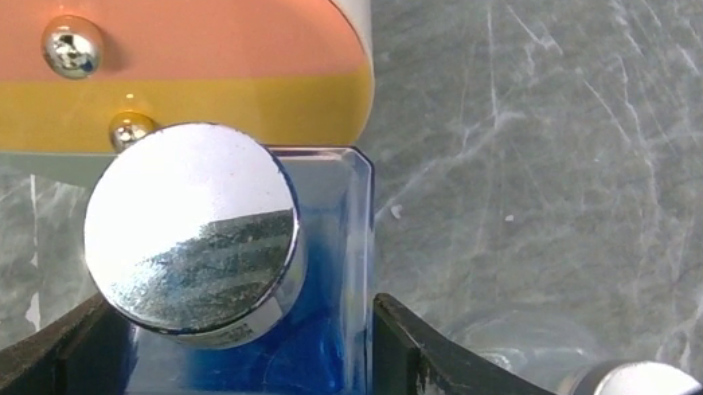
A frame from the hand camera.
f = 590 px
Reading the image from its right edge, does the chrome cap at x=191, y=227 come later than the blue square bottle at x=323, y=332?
Yes
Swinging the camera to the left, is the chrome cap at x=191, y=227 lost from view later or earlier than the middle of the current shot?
Later
